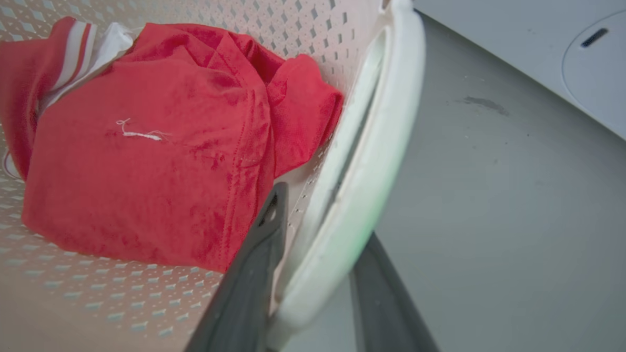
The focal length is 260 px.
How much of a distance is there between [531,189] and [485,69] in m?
0.136

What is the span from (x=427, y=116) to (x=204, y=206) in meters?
0.241

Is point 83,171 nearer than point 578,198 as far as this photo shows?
Yes

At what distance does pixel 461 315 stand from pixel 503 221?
10.0 cm

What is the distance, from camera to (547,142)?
0.877ft

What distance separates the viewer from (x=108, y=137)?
178 millimetres

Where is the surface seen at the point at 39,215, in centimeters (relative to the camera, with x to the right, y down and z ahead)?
(-19.3, 2.8, 17.1)

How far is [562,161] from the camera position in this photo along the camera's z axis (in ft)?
0.862

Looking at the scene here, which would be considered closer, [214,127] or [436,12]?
[214,127]

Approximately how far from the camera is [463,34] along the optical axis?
0.256m

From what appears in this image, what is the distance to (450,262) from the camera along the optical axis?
0.845 ft

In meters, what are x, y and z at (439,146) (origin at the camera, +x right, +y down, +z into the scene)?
(0.133, -0.032, 0.277)

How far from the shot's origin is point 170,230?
0.580 feet

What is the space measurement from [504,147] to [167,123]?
0.316 meters

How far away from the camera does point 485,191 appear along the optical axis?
26.6 cm

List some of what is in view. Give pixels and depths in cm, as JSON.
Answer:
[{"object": "white appliance panel", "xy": [591, 51], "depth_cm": 18.6}, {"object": "basket wall", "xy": [128, 3], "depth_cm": 24.2}]

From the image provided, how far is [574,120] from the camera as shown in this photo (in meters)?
0.266
